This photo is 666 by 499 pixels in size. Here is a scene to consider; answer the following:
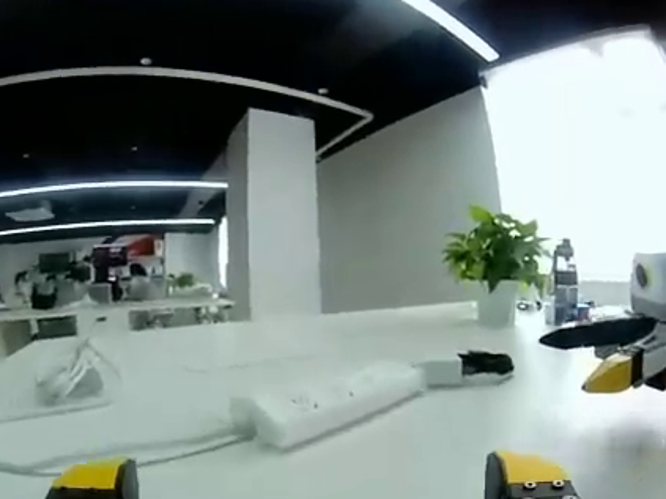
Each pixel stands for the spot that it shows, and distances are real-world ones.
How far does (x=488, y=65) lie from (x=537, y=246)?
7.346 feet

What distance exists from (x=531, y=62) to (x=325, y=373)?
9.358 feet

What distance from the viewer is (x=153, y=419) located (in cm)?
27.7

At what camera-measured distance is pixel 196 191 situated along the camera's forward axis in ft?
15.895

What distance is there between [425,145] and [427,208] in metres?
0.615

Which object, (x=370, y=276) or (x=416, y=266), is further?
(x=370, y=276)

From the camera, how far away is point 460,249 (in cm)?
108.9

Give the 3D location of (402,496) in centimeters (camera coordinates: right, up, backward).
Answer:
(4.7, -14.9, -16.1)

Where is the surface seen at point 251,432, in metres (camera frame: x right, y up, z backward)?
(-0.070, -0.157, -0.252)

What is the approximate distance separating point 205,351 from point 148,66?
2.783m

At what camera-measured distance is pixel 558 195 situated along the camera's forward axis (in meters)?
1.975

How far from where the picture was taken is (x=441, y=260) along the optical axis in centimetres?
282.0

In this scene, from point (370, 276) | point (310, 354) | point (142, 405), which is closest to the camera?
point (142, 405)

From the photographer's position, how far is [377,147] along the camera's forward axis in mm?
3552

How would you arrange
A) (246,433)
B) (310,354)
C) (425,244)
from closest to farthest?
(246,433), (310,354), (425,244)

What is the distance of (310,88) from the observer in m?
3.056

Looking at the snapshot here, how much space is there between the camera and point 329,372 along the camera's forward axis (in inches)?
18.87

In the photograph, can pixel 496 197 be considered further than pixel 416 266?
No

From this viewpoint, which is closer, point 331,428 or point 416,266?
point 331,428

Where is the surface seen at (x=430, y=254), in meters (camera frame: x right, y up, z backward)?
(0.878, -0.024, -2.922)

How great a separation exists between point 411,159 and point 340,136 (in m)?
1.038

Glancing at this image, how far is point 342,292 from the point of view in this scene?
3.945 metres

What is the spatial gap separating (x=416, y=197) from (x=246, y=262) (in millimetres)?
1708
